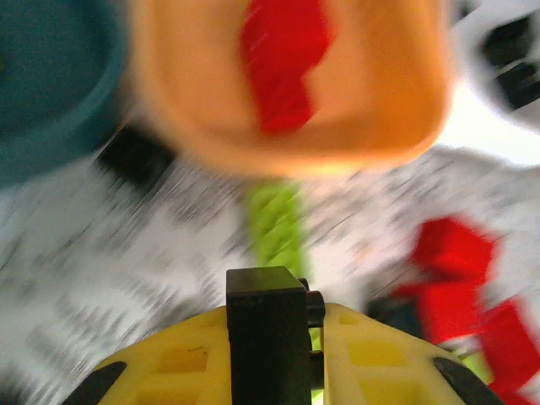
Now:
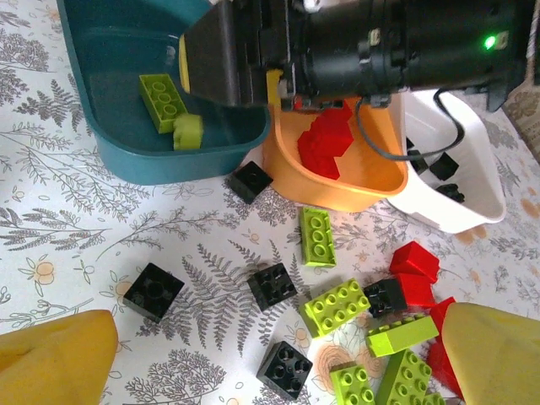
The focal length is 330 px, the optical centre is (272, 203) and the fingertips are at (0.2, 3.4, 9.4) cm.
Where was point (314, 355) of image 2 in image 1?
out of view
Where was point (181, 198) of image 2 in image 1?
[16, 219]
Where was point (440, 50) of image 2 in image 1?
out of view
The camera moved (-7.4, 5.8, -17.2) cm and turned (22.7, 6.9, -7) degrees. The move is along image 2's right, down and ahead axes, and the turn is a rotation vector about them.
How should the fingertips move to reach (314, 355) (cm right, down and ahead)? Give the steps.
Match in image 1: out of view, so can't triangulate
Depth by eye ≈ 29.0 cm
Right of the camera = (x - centre x) × depth / focal length = (314 - 272) × 29.0 / 330 = 3.7 cm
Down from the camera = (y - centre y) × depth / focal length = (355 - 203) × 29.0 / 330 = 13.4 cm
Offset = (right, down, depth) - fingertips = (3.7, 13.4, 29.0) - (0.2, 3.4, 9.4) = (3.5, 10.0, 19.6) cm
Would the fingertips close on that exact spot? no
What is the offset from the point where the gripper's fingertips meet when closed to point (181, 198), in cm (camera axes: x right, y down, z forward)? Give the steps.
Match in image 1: (16, 219)
Lens distortion: small
With the camera's turn undone = (16, 219) rotated by (-22.7, -6.9, 7) degrees = (-92, 327)
Parallax in x = -92 - 181 = -273 px
Pixels from centre = -92 - 272 = -364 px
Depth = (focal length × move right - pixels from centre × move ahead) / parallax = (330 × (-7.4) - (-364) × (-17.2)) / (-273) = (-2442 - 6260.8) / (-273) = -8702.8 / (-273) = 31.9 cm
Right of the camera = (x - centre x) × depth / focal length = (181 - 272) × 31.9 / 330 = -8.8 cm
Down from the camera = (y - centre y) × depth / focal length = (198 - 203) × 31.9 / 330 = -0.5 cm
Offset = (right, down, depth) - fingertips = (-8.8, -0.5, 31.9) - (0.2, 3.4, 9.4) = (-9.0, -3.9, 22.5) cm
Would the fingertips close on that exact spot? no
